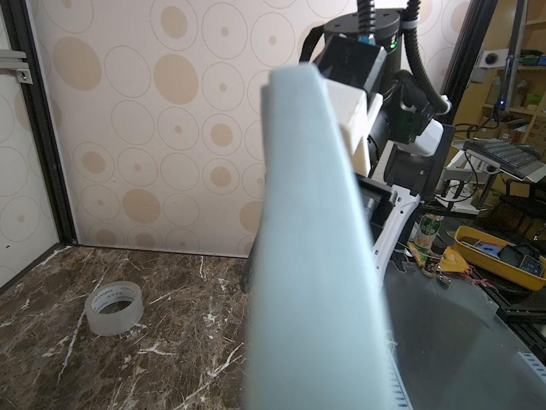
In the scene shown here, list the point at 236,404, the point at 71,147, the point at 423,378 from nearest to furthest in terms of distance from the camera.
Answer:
the point at 423,378, the point at 236,404, the point at 71,147

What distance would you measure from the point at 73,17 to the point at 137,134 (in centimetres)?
25.0

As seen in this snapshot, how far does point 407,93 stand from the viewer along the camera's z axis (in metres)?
0.252

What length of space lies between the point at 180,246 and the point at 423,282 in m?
0.760

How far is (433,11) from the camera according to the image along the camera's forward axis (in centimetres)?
58.8

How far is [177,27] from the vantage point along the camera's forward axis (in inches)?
23.93

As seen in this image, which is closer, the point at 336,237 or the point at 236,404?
the point at 336,237

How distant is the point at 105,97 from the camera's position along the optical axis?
2.194ft

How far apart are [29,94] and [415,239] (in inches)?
46.36

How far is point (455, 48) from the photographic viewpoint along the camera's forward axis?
0.617 m

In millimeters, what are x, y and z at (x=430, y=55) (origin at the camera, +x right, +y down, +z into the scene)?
(397, -351, 626)

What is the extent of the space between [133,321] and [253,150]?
0.462 metres

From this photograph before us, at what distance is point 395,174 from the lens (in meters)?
0.485

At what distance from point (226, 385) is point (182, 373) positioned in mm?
83

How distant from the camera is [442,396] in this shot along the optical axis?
0.231 feet

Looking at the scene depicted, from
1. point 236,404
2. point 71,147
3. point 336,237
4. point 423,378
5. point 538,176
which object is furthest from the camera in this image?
point 71,147

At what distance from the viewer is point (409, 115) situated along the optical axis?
0.253 m

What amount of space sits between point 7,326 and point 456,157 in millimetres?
1098

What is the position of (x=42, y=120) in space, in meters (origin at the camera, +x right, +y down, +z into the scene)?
(-0.553, -0.192, 0.667)

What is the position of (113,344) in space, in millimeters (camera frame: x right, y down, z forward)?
(-299, 246, 513)

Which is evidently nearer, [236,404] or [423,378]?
[423,378]

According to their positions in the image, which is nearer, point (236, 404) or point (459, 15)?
point (236, 404)

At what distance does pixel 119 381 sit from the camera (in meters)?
0.458
